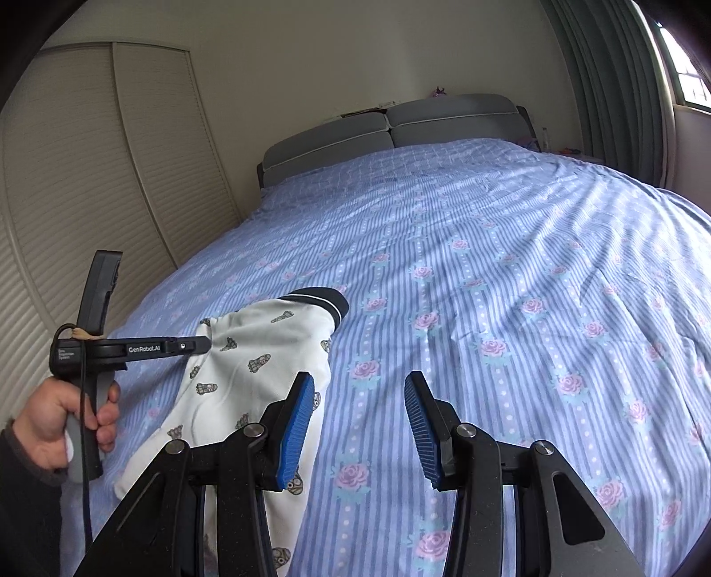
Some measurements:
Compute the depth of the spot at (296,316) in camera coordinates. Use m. ~0.244m
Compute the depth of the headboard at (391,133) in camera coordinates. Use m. ~1.445m
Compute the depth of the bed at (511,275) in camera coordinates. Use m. ~0.249m
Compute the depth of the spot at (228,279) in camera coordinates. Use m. ~0.492m
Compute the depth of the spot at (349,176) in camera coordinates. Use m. ~1.165m
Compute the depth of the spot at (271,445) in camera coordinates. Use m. ~0.074m
